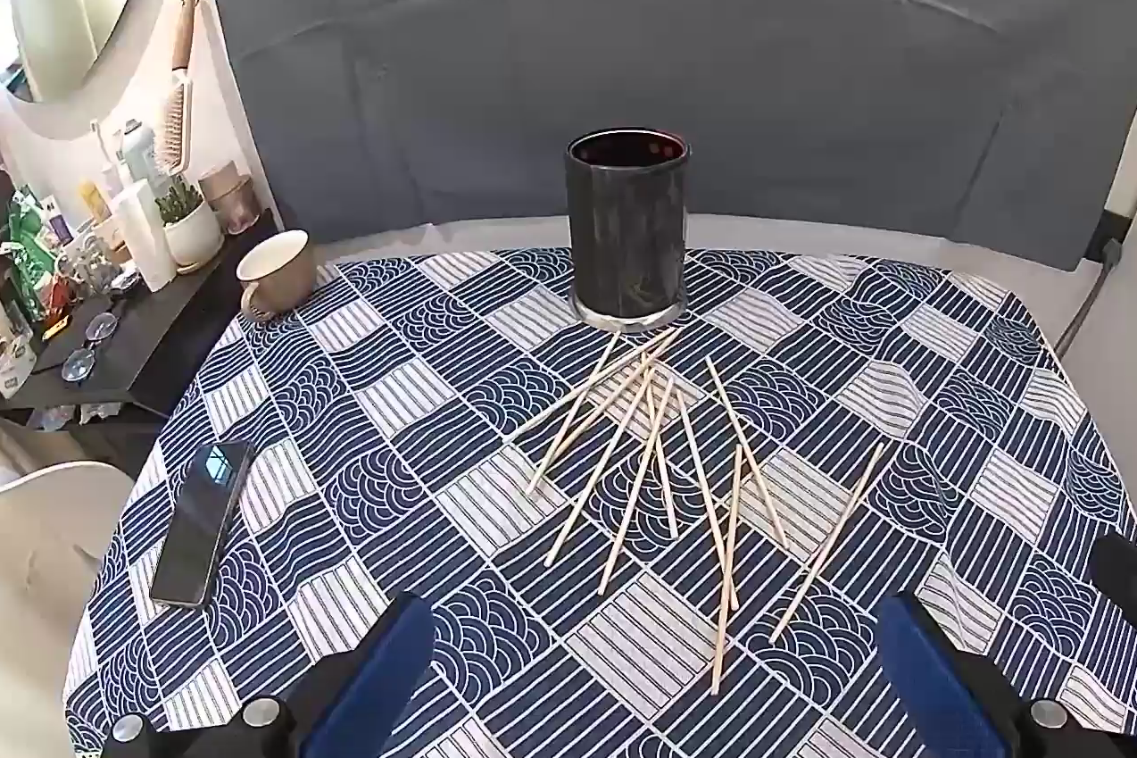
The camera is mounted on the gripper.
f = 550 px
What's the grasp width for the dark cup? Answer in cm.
About 9.7 centimetres

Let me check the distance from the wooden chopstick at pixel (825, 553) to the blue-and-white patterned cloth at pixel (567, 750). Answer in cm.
About 21.1 centimetres

